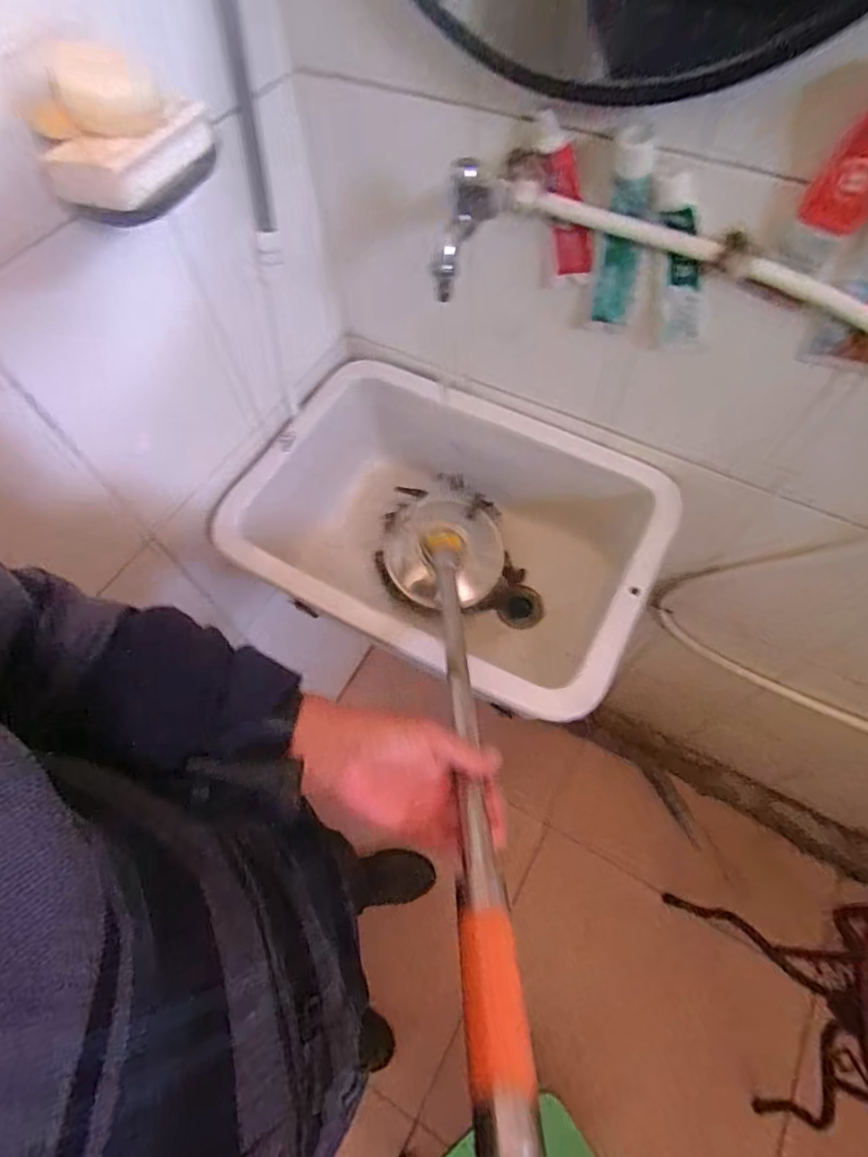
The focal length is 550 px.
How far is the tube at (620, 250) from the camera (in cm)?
51.4
